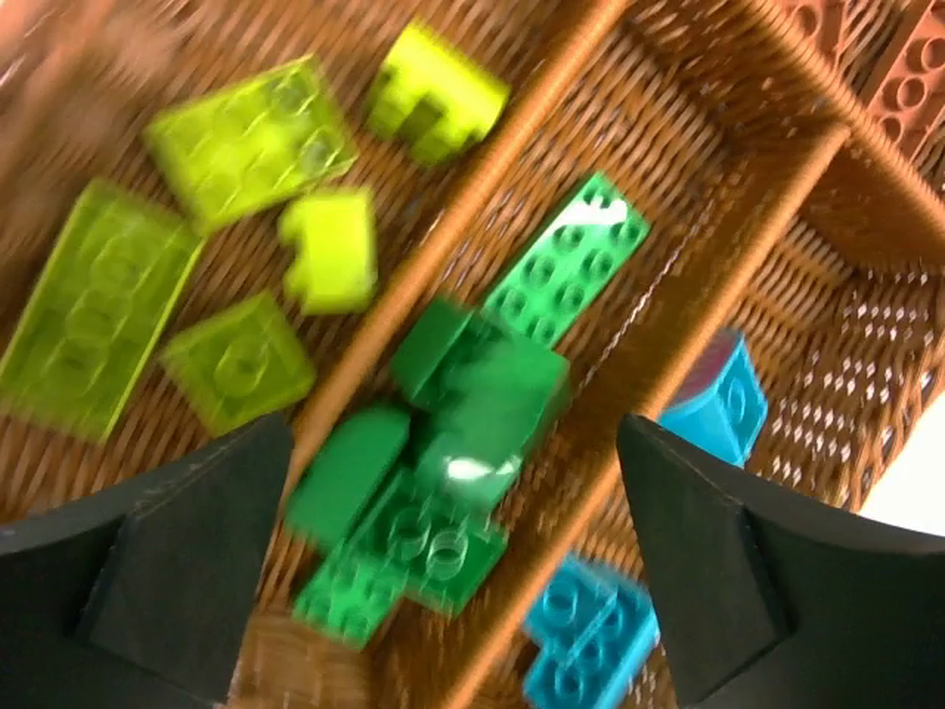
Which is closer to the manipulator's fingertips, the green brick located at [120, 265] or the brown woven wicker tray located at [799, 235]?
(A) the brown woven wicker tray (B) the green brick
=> B
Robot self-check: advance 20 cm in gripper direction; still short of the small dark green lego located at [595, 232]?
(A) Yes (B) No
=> B
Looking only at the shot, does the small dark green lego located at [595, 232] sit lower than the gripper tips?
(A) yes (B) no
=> B
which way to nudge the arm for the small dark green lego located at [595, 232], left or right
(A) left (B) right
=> B
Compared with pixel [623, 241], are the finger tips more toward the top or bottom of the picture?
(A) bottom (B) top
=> A
